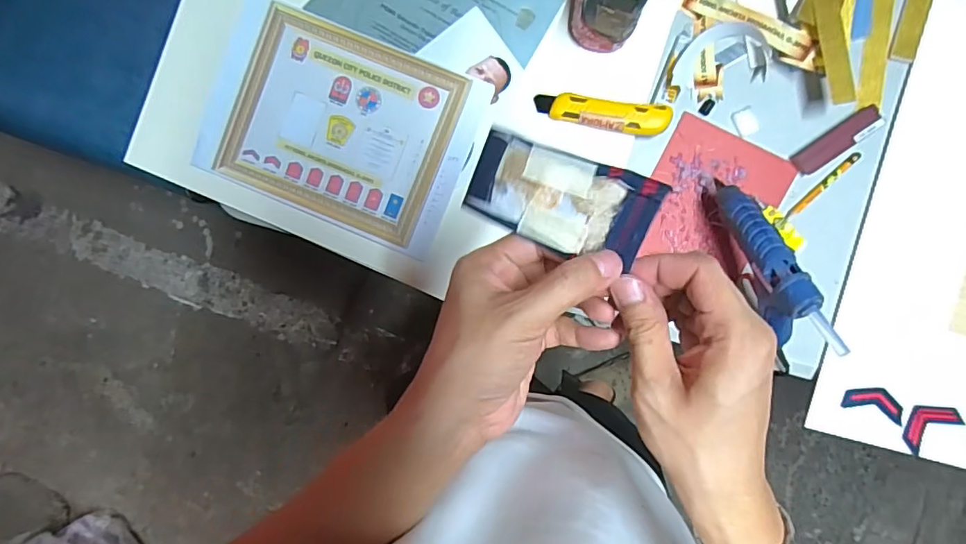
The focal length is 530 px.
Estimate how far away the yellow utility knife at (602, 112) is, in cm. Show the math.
Opposite edges: (534, 103), (671, 121)
Actual size across the line of sight ≈ 15.2 cm
Apparent size = √((671 - 534)² + (121 - 103)²) = 138 px
Distance from the camera = focal length × actual size / apparent size = 530 × 15.2 / 138 = 58.4 cm
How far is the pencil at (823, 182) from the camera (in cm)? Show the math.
Opposite edges: (784, 220), (860, 153)
Actual size across the line of sight ≈ 11.1 cm
Apparent size = √((860 - 784)² + (220 - 153)²) = 101 px
Distance from the camera = focal length × actual size / apparent size = 530 × 11.1 / 101 = 58.2 cm
